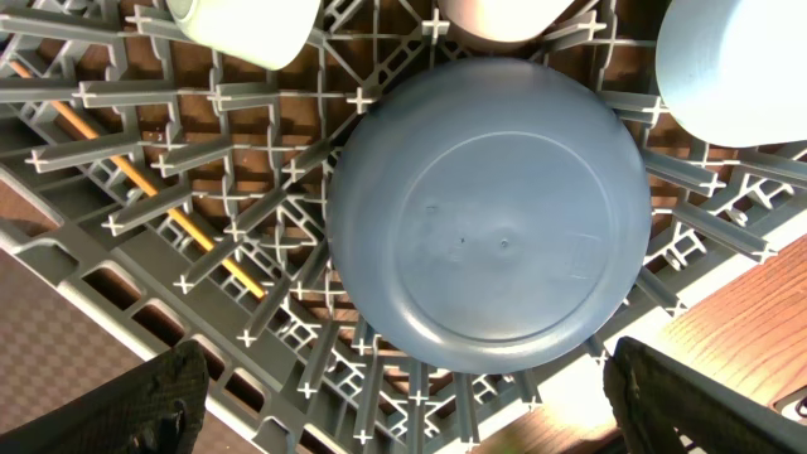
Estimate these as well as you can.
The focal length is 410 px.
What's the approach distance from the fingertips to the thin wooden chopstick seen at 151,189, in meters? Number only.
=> 0.221
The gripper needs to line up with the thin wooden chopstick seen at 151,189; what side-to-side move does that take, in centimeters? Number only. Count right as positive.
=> -19.1
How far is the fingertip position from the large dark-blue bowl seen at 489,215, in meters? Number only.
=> 0.134
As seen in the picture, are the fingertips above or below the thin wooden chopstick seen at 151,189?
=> below
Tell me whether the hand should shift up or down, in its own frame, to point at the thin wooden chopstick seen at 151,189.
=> down
